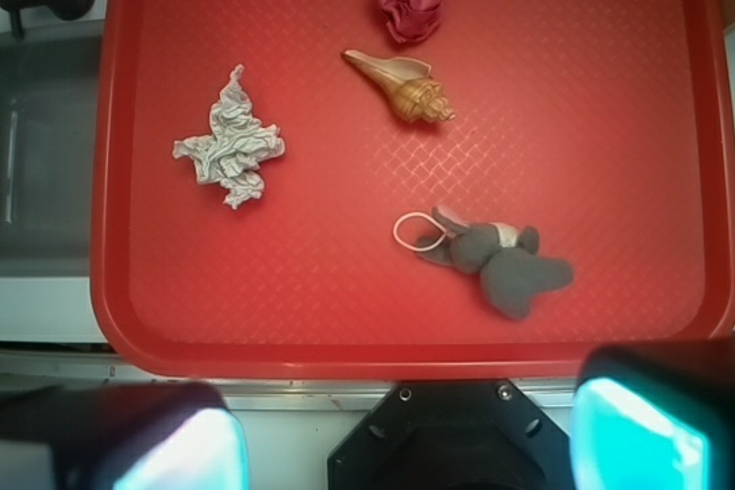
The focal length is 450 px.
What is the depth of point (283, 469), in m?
0.26
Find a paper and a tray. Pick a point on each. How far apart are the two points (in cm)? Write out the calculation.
Paper: pixel (226, 155), depth ≈ 24.6 cm
Tray: pixel (574, 51), depth ≈ 28.0 cm
Gap in the image plane ≈ 22.0 cm
Depth gap = 28.0 - 24.6 = 3.4 cm
Total distance = √(gap in the image plane² + depth gap²) = √(22.0² + 3.4²) = 22.3 cm
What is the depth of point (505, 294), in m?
0.24
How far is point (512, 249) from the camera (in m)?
0.24
